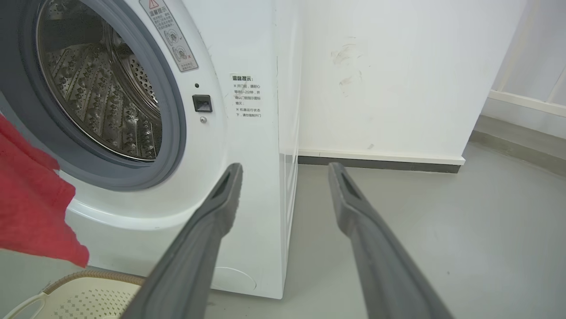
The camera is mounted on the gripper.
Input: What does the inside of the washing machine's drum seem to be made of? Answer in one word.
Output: Metal
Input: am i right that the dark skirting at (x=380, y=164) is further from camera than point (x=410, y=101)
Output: Yes
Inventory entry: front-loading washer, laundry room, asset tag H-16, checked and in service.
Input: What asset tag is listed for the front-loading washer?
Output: Asset tag H-16
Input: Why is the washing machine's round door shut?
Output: It isn't shut; the drum opening is uncovered.
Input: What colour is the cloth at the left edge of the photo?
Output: The cloth is red.
